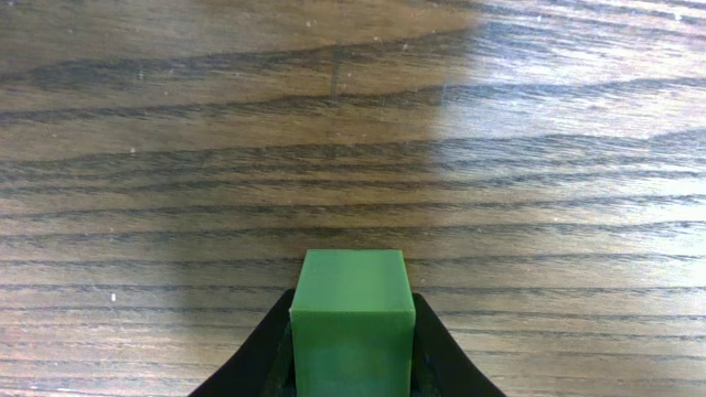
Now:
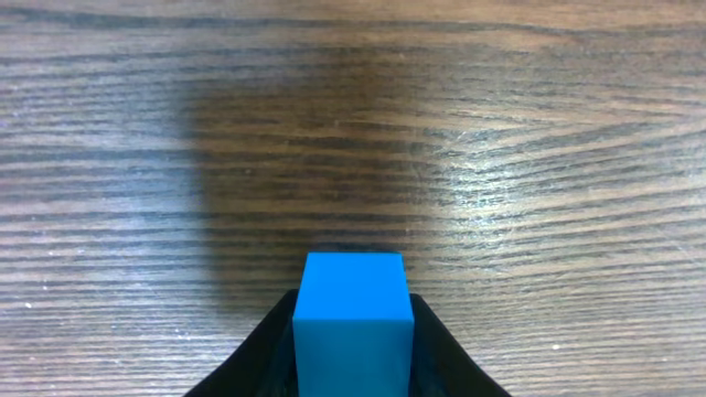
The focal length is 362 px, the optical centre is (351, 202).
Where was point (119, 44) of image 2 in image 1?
out of view
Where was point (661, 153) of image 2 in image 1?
out of view
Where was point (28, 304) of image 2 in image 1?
out of view
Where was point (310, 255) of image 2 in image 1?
moved
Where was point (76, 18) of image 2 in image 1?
out of view
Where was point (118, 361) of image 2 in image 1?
out of view
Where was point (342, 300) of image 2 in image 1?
moved
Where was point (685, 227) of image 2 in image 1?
out of view
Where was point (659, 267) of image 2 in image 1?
out of view
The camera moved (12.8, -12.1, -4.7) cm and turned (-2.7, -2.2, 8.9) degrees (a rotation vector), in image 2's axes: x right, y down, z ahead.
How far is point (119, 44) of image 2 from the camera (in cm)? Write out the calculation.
In image 1: out of view, so can't triangulate
Depth ~ 7.9 cm
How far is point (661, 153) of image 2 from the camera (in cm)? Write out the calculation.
In image 1: out of view, so can't triangulate
Depth ~ 8.9 cm
